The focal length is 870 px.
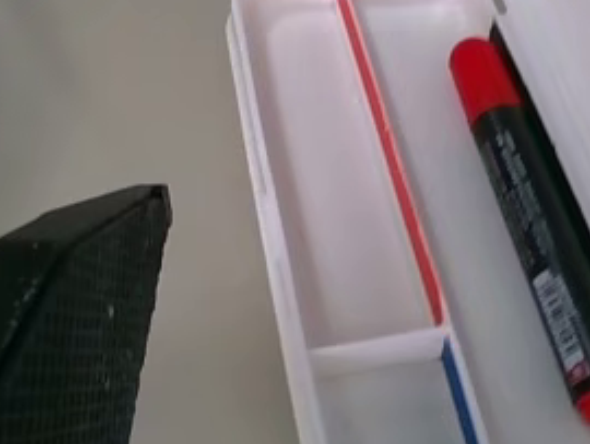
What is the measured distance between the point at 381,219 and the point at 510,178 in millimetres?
38

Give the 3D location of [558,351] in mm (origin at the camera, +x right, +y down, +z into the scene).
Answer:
(66, 32, 213)

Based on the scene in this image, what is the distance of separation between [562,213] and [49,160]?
0.147 m

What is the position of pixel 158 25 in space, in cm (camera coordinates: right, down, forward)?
(-4.5, -6.6, 28.8)

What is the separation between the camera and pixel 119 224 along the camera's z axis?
0.290ft

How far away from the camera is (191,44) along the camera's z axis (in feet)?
0.929

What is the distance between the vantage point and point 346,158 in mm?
255

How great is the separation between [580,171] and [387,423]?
90 millimetres

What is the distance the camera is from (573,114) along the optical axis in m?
0.249

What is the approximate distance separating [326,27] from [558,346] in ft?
0.426

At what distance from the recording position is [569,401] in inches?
8.50

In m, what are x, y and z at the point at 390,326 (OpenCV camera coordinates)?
(0.025, 0.027, 0.227)

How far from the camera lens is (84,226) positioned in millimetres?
83

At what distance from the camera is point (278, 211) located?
246 millimetres

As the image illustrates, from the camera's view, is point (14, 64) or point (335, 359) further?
point (14, 64)

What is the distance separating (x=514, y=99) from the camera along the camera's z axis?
9.72 inches

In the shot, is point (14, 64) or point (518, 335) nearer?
point (518, 335)

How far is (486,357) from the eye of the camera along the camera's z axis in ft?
0.728

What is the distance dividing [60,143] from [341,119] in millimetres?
83

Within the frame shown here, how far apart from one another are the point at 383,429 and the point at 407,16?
140mm
